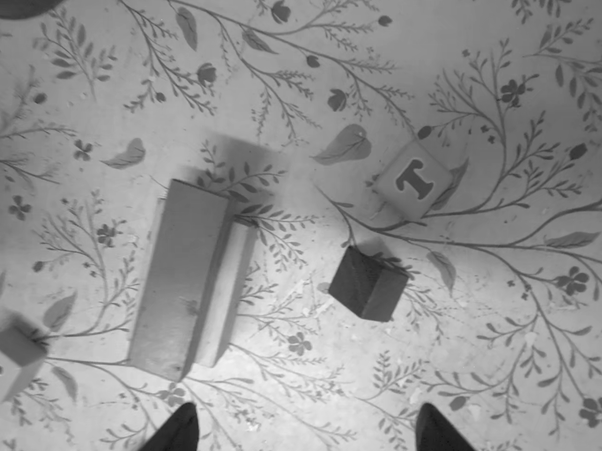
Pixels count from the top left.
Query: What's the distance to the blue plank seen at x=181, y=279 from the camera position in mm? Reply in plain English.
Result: That's 149 mm.
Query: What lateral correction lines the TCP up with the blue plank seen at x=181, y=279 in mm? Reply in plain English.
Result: Something like 58 mm to the left.
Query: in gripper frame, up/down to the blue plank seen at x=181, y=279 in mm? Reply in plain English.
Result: Move 6 mm up.
